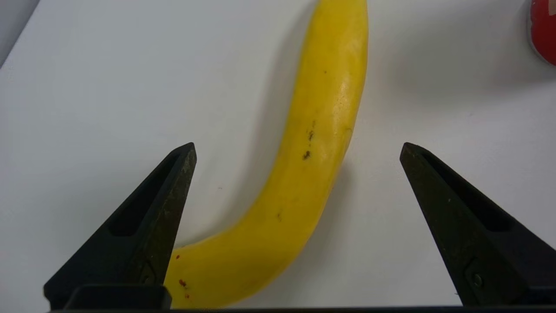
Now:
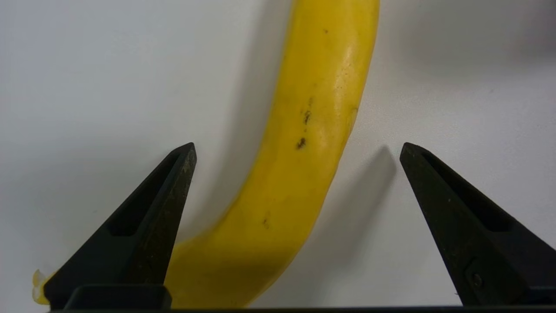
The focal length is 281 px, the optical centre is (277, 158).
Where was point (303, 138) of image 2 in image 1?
[308, 151]
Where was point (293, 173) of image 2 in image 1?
[300, 178]
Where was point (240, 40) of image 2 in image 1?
[261, 76]
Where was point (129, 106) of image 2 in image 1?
[173, 128]
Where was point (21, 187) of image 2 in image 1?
[88, 191]
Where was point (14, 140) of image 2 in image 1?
[86, 154]
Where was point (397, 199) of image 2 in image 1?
[392, 205]
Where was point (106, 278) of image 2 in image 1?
on the gripper
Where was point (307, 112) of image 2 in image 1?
[311, 131]
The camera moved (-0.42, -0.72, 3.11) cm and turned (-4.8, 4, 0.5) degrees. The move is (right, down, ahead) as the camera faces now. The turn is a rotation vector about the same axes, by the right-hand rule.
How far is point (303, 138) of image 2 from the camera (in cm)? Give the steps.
Match in image 1: (308, 151)
Lens distortion: small
Without the rotation = (308, 151) rotated by (4.8, -4, -0.5) degrees = (288, 127)
Shift in x = 288 − 303 = -15 px
Pixels from centre = 288 − 277 = 11 px
Depth = (focal length × move right − pixels from centre × move ahead) ÷ shift = (281 × (-0.42) − 11 × 3.11) ÷ (-15) = (-118.02 − 34.21) ÷ (-15) = -152.23 ÷ (-15) = 10.1 cm
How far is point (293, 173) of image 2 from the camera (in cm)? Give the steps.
Match in image 1: (300, 178)
Lens distortion: small
Without the rotation = (300, 178) rotated by (4.8, -4, -0.5) degrees = (280, 154)
Shift in y = 154 − 173 = -19 px
Pixels from centre = 154 − 158 = -4 px
Depth = (focal length × move down − pixels from centre × move ahead) ÷ shift = (281 × (-0.72) − (-4) × 3.11) ÷ (-19) = (-202.32 − (-12.44)) ÷ (-19) = -189.88 ÷ (-19) = 10.0 cm
